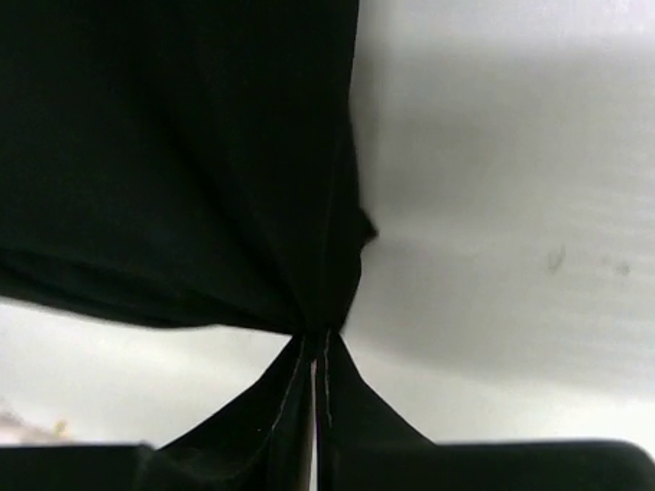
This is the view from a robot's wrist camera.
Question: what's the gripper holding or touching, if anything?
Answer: a piece of black fabric

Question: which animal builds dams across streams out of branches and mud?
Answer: beavers build dams out of branches and mud.

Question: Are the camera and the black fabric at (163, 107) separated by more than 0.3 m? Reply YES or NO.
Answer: NO

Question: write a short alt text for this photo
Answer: gripper at the edge of dark cloth

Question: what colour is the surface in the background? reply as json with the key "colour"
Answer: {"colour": "white"}

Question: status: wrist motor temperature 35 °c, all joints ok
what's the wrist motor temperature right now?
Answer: the wrist motor is at 35 °c.

